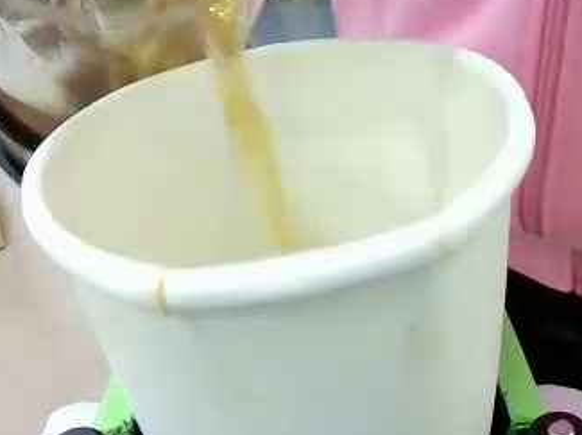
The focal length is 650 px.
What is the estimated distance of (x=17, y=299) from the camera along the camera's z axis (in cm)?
41.2

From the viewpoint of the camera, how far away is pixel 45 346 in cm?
36.8

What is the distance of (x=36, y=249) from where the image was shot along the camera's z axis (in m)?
0.462

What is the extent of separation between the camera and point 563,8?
0.210 m
